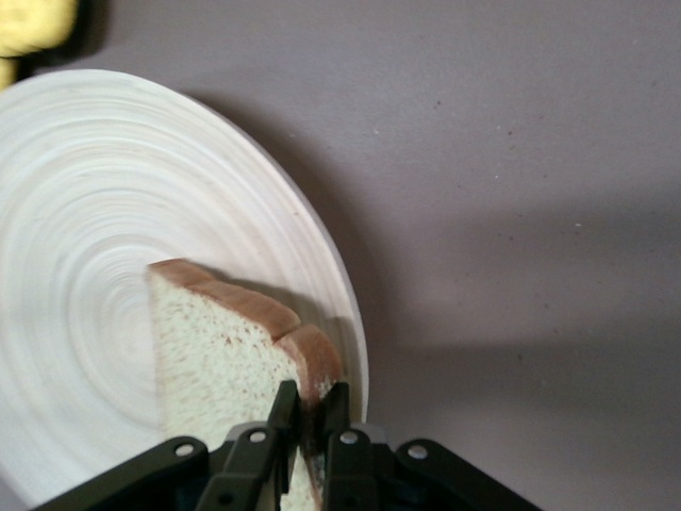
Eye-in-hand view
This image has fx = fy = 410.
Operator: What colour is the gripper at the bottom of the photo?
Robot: The gripper is black.
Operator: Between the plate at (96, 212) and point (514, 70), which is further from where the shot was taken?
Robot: In terms of distance to the camera, between point (514, 70) and the plate at (96, 212) the larger belongs to the plate at (96, 212).
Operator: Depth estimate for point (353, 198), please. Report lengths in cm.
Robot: Looking through the camera, point (353, 198) is about 20.9 cm away.
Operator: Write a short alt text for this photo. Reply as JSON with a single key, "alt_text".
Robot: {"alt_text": "A black robot gripper at a slice of bread on a round, pale plate, seen from above on a grey surface."}
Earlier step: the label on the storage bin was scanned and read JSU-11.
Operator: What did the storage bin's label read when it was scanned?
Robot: JSU-11
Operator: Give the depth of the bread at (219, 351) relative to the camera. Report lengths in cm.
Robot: The camera sees the bread at (219, 351) at a depth of 18.0 cm.
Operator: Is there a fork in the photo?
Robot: No, there is no fork in view.
